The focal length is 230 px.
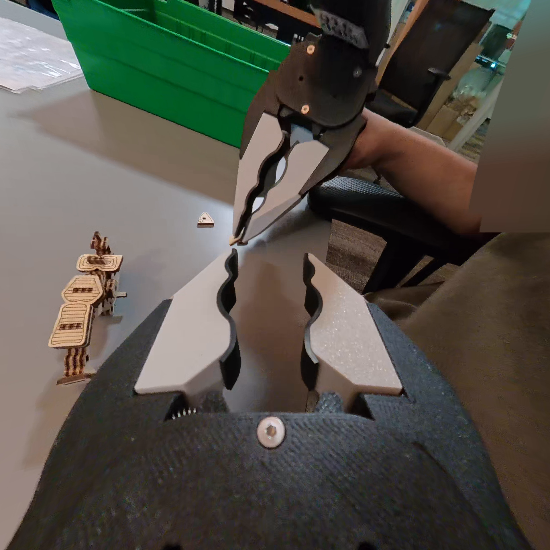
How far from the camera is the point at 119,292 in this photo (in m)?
0.160

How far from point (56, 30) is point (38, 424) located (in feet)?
2.238

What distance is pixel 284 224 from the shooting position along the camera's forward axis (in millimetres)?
271

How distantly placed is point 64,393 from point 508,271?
294 millimetres

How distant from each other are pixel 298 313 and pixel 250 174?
12.5cm

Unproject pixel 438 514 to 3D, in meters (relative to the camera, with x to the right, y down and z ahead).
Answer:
(0.028, 0.041, 0.040)

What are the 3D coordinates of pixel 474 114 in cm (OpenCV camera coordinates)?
(240.9, -193.6, 278.3)

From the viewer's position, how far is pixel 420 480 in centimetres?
4.4

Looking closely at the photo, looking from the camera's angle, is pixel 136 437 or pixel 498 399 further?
pixel 498 399

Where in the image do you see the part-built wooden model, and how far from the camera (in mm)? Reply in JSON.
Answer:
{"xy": [83, 303], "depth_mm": 126}

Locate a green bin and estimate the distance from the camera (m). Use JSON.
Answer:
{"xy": [167, 60], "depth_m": 0.282}

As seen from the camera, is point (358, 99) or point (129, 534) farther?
point (358, 99)

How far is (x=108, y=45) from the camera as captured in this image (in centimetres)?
28.8

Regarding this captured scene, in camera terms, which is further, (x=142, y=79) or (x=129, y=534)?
(x=142, y=79)

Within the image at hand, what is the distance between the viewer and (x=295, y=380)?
0.557 ft

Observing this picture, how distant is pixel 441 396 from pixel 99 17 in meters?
0.461

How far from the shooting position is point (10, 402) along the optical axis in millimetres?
125

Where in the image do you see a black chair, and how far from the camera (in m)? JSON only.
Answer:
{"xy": [371, 202], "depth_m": 0.292}

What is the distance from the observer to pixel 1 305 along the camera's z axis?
0.492 ft

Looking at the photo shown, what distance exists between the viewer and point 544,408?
4.18 inches
